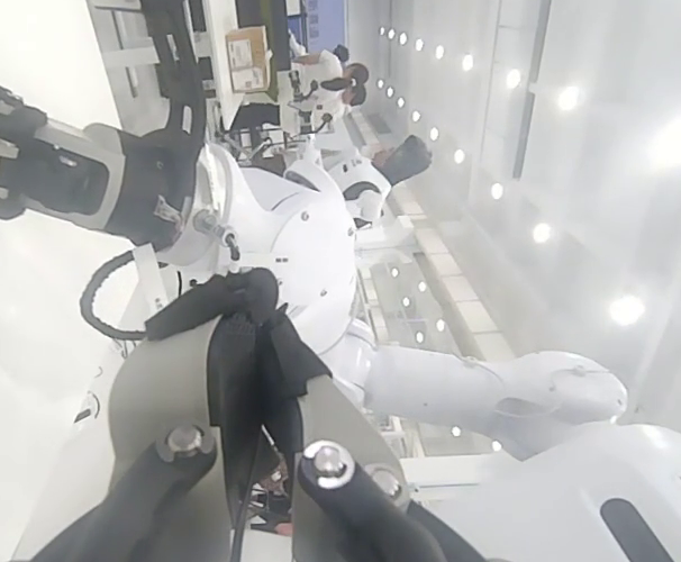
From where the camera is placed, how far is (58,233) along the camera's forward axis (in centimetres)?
49.1

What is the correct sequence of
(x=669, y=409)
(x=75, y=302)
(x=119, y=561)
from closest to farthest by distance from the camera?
1. (x=119, y=561)
2. (x=75, y=302)
3. (x=669, y=409)

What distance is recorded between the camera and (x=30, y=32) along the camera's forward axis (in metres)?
0.490

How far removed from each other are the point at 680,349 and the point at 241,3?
414.3 cm

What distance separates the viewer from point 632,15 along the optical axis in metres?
4.645

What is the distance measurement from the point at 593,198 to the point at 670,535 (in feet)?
16.841

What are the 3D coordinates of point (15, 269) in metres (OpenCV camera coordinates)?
(-0.285, -0.009, 0.402)

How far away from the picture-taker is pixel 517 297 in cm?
566.4

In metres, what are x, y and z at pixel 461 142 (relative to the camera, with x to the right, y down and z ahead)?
(1.386, -1.623, 6.631)

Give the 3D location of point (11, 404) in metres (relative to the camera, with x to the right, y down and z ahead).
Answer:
(-0.273, 0.102, 0.369)

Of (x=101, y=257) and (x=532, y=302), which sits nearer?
(x=101, y=257)

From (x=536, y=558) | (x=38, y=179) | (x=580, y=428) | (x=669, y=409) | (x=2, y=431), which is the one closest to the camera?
(x=38, y=179)

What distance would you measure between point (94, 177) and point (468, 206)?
21.724 feet

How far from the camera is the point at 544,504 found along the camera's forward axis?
17.08 inches

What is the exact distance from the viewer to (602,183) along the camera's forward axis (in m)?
4.940

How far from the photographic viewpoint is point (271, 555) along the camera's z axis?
1.395 feet

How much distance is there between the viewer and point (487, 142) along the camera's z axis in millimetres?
6251

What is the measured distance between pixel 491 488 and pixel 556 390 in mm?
163

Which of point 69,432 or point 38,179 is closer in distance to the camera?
point 38,179

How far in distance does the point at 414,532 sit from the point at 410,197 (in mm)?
7075

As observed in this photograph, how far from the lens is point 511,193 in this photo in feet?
19.479

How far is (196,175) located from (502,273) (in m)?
5.877

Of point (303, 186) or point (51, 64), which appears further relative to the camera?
point (51, 64)
